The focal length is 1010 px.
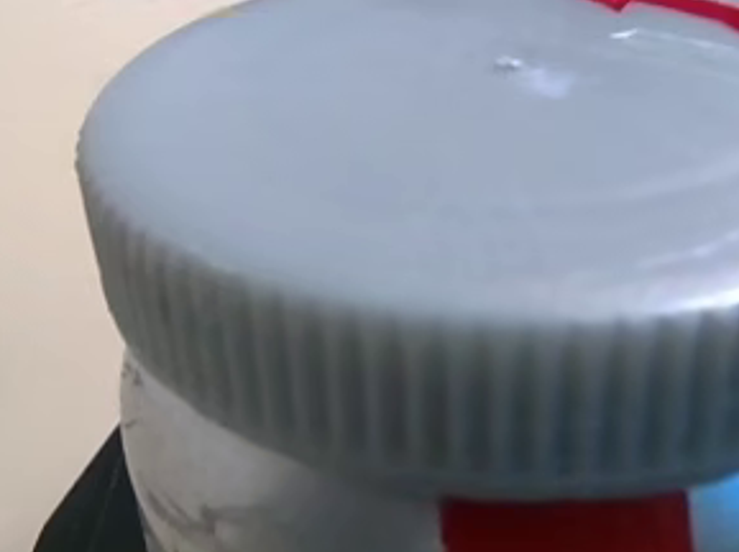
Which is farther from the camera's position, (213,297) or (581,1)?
(581,1)

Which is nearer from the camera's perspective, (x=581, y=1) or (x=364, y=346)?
(x=364, y=346)

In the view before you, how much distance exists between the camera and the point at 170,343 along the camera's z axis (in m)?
0.062

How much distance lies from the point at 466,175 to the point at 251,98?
0.060 feet

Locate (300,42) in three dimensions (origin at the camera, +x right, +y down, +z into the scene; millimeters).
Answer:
(-5, -18, 80)

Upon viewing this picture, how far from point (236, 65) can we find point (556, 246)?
32 millimetres

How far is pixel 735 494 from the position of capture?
61mm

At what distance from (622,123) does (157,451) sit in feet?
0.128

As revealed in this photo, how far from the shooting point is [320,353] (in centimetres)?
5.6

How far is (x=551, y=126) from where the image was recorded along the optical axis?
67mm

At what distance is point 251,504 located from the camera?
65mm

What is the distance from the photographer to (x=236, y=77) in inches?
2.94

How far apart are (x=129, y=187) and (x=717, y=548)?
0.043 m

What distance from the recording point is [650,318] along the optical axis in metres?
0.052

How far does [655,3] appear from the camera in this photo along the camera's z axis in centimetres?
8.7

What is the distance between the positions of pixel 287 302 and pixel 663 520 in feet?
0.088

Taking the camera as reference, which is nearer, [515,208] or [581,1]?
[515,208]

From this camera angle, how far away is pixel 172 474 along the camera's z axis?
0.070 m

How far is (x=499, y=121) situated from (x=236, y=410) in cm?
2.6

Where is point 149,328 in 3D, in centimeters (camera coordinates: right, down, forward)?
(-1.4, 0.3, 6.4)

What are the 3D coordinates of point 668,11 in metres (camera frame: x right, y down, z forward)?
(0.025, -0.022, 0.085)
